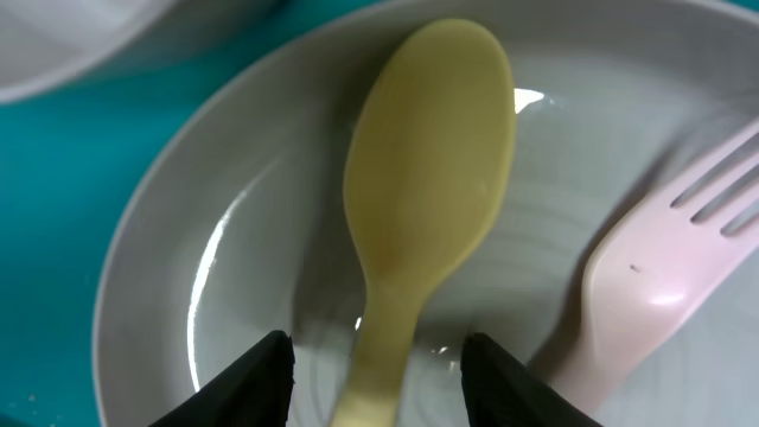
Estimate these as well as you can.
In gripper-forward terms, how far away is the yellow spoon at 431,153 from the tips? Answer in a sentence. The along-axis distance from the fingertips to the yellow spoon at 431,153 works out to 0.2 in.
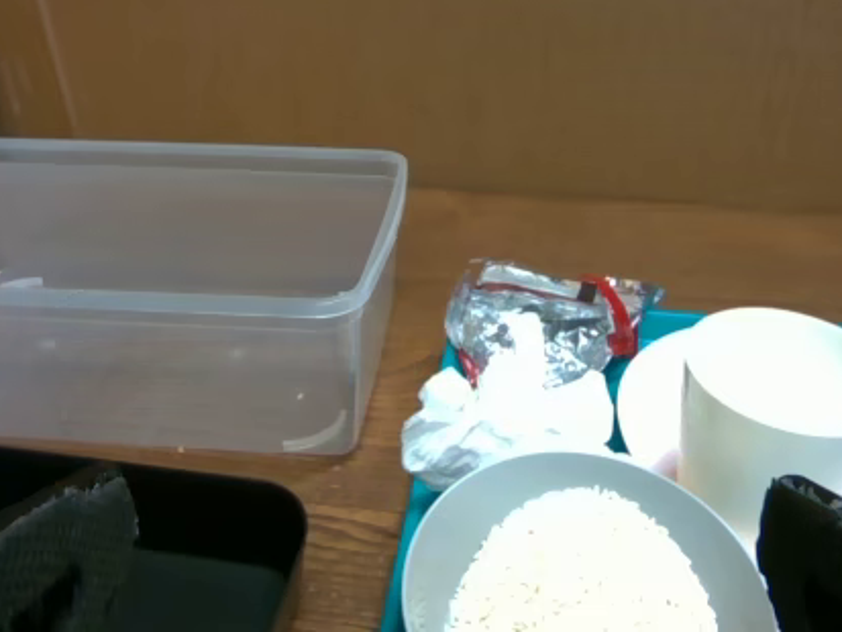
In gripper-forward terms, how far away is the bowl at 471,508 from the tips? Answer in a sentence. The along-axis distance from the fingertips to the bowl at 471,508 works out to 4.7 in.
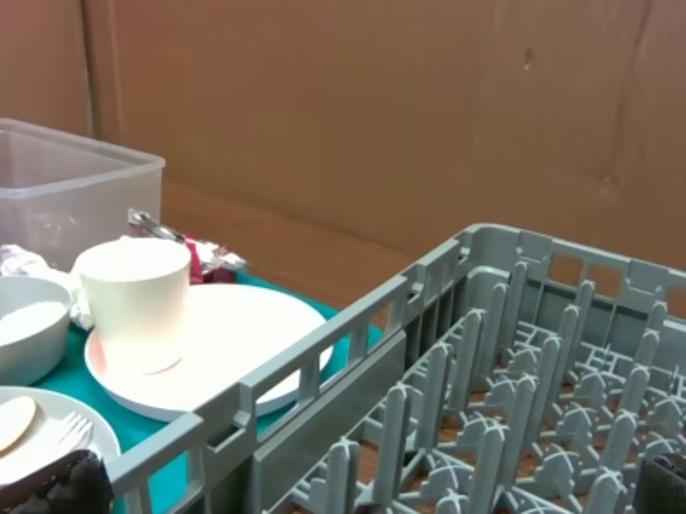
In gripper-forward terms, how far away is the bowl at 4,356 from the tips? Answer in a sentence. The along-axis distance from the fingertips to the bowl at 4,356 works out to 9.4 in.
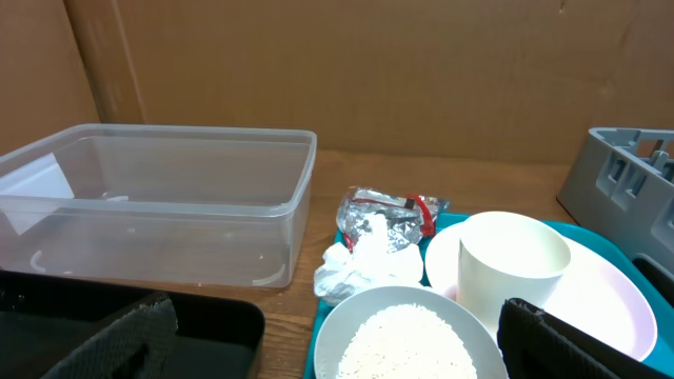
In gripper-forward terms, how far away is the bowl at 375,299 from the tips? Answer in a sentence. The along-axis distance from the fingertips to the bowl at 375,299 works out to 5.2 in.
